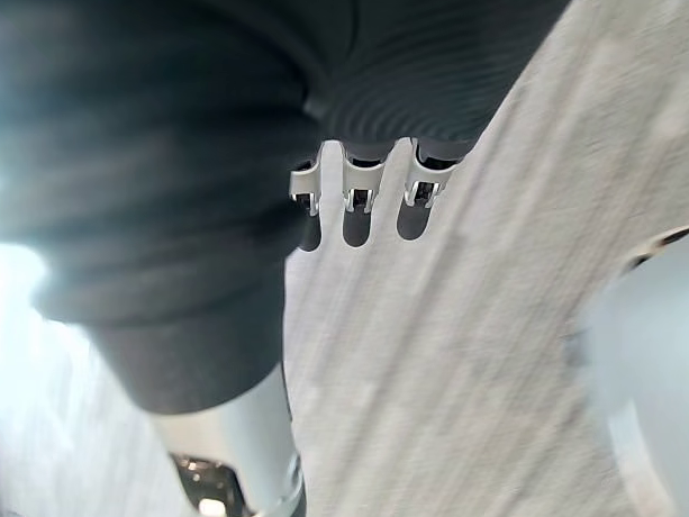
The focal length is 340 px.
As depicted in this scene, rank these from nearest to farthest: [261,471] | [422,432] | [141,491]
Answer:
[261,471]
[422,432]
[141,491]

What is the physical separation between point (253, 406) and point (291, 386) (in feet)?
2.586

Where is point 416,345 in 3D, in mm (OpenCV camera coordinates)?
(134, 162, 626)

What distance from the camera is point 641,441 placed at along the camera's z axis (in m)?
0.200

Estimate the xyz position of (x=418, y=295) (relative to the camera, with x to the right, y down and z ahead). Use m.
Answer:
(0.137, 0.068, 0.626)

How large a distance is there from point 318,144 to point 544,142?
0.571 meters

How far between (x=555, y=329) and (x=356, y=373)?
1.200 feet

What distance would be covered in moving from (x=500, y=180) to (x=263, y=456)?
58.3 cm

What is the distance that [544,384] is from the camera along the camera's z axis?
0.517 meters

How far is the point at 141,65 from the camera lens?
0.039 m

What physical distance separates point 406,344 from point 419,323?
0.050m

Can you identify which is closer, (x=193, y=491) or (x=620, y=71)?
(x=193, y=491)

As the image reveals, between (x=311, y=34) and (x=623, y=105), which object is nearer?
(x=311, y=34)

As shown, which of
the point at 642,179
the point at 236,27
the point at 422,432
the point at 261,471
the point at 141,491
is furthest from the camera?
the point at 141,491

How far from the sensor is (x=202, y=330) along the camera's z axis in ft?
0.168

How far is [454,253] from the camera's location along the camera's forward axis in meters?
0.593

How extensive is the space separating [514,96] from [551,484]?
23.58 inches

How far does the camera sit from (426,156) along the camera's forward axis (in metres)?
0.133

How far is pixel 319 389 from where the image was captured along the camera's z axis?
744 millimetres

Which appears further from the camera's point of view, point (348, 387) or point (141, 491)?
point (141, 491)

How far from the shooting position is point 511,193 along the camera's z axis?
21.54 inches

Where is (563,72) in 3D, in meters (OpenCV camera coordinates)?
(0.318, -0.269, 0.516)

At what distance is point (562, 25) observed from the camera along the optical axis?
1.701ft
